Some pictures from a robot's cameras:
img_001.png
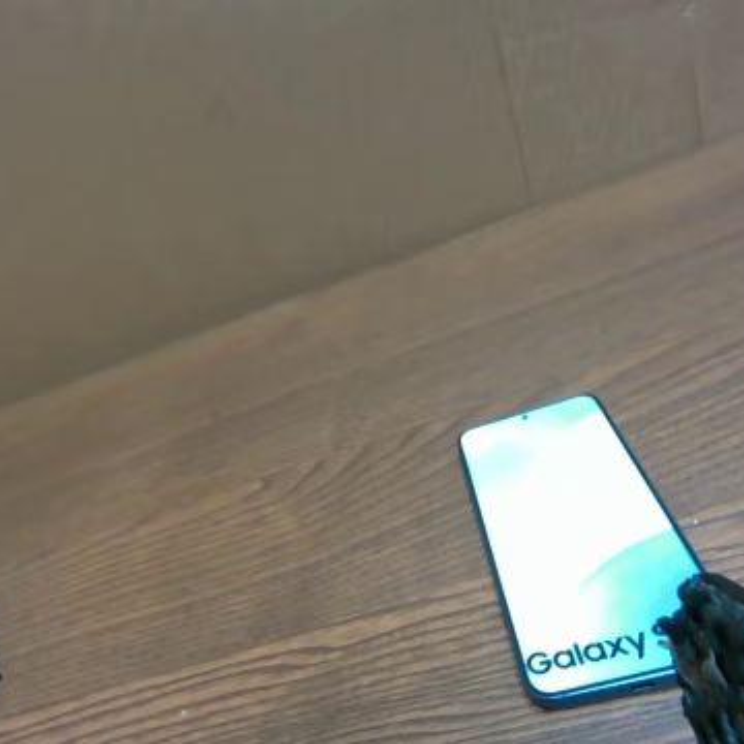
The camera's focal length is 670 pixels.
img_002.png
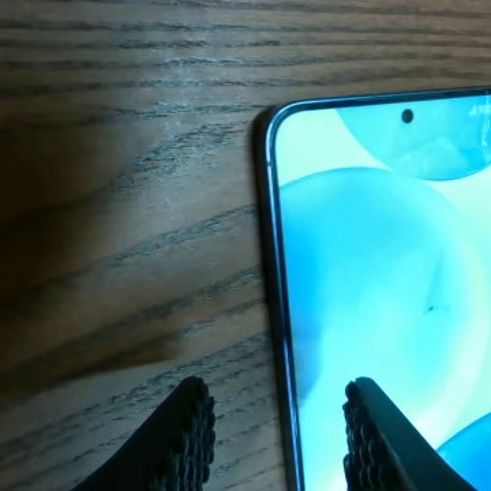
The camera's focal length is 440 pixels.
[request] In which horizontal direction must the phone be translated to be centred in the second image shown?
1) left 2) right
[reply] 1
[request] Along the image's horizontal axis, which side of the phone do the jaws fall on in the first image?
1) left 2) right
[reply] 1
